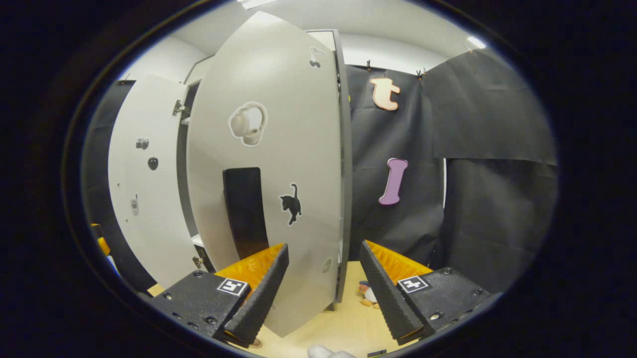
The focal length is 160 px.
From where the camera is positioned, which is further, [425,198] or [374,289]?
[425,198]

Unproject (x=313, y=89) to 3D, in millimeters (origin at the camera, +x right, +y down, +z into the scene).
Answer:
(-9, -177, 224)

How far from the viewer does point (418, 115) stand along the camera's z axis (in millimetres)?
784

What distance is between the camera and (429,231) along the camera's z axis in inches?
33.69

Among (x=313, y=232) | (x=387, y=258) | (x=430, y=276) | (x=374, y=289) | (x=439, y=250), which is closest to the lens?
(x=430, y=276)

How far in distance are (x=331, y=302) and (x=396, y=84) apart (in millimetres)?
1307

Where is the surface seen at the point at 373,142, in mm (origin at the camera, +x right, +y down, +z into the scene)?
(306, -256, 832)

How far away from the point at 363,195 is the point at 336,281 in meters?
0.604

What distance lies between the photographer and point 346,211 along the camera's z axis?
319 mm

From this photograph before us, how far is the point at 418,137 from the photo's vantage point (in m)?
0.807

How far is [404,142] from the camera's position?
0.819 m

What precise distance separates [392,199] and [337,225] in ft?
2.253

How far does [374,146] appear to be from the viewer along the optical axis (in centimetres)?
83.5

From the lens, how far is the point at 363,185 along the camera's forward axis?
86.8 centimetres

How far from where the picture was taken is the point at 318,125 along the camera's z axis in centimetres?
24.2

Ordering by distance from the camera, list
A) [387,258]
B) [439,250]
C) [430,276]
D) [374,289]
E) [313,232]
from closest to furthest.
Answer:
[430,276] < [374,289] < [387,258] < [313,232] < [439,250]

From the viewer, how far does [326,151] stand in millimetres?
265

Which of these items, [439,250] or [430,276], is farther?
[439,250]

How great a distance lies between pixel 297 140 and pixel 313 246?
0.199 metres

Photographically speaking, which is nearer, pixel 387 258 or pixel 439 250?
pixel 387 258

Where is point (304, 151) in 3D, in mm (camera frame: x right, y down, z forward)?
(-20, -50, 225)

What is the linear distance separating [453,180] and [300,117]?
920mm

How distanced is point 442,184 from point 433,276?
3.485ft
